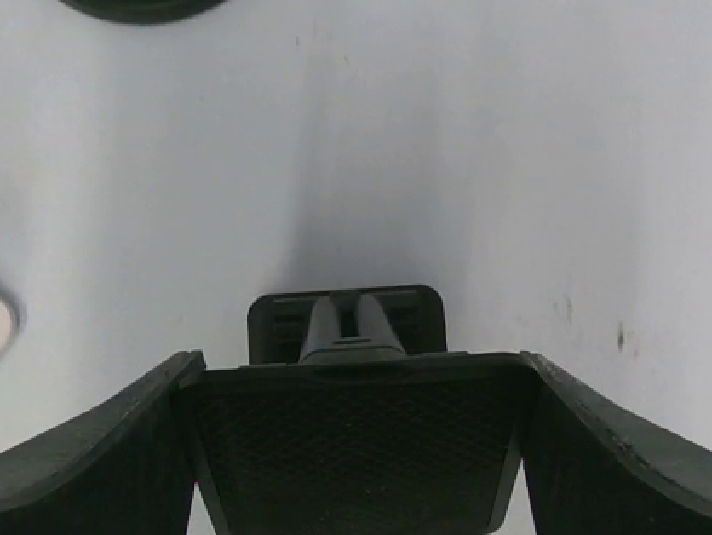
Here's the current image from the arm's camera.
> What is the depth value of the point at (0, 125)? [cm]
approx. 25.3 cm
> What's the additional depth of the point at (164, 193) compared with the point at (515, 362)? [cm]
approx. 12.4 cm
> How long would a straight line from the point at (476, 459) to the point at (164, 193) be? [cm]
approx. 16.3 cm
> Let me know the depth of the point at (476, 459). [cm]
approx. 13.6 cm
